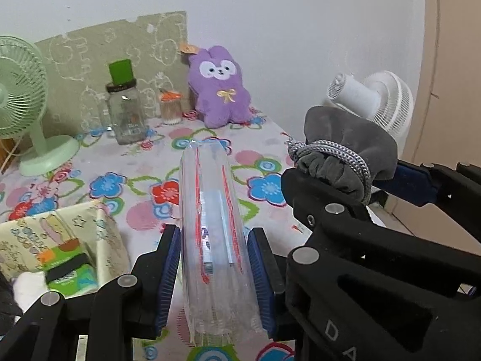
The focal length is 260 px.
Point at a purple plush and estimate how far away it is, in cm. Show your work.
Location: (219, 90)
Opposite edges: (194, 94), (242, 81)
Span in the image = √((242 − 194)² + (94 − 81)²) = 50 px
True span ≈ 12.2 cm
Distance from the camera = focal length × true span / span in the image = 260 × 12.2 / 50 = 63.4 cm
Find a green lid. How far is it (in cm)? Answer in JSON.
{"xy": [120, 72], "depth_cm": 50.0}
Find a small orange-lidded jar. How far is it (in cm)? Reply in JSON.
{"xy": [170, 107], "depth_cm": 62.0}
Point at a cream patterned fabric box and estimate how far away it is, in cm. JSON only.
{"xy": [32, 251], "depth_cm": 24.5}
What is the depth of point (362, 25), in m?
0.723
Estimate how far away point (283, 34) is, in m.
0.682
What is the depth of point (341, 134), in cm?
11.6
